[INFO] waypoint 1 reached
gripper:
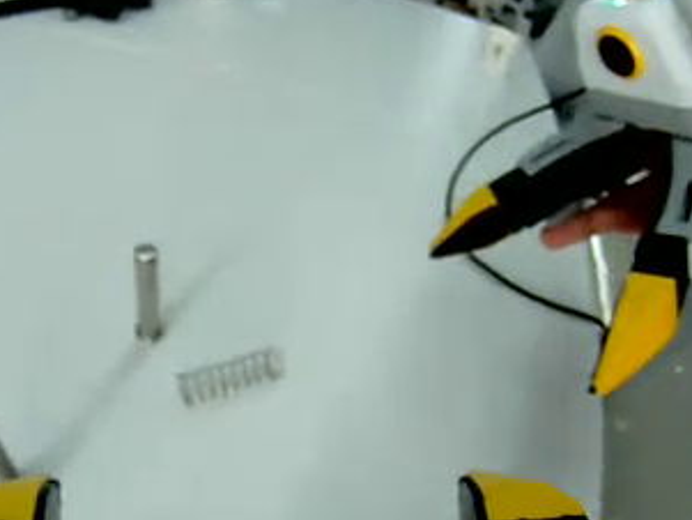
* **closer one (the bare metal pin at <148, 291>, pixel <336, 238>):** bare metal pin at <148, 291>
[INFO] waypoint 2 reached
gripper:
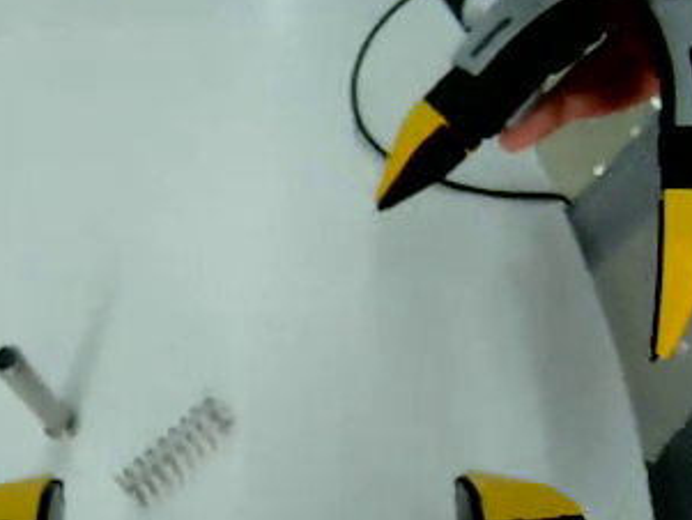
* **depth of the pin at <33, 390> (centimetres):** 14.0
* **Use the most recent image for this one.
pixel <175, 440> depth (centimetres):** 17.6
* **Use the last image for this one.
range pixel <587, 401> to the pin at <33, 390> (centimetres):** 24.5
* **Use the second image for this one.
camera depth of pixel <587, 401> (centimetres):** 21.8
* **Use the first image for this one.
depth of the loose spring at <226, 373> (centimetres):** 23.9
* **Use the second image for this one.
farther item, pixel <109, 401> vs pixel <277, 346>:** pixel <277, 346>
